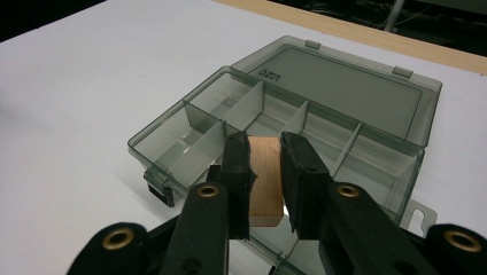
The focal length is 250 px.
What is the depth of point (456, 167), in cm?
22.3
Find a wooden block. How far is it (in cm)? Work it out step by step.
Position in the image: (265, 212)
Edges: (265, 136), (266, 226)
Size in the image = √((266 − 265)² + (226 − 136)²) = 90 px
Actual size ≈ 3.4 cm
Depth = focal length × actual size ÷ size in the image = 250 × 3.4 ÷ 90 = 9.4 cm
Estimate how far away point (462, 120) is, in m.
0.259
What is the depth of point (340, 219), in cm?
6.1
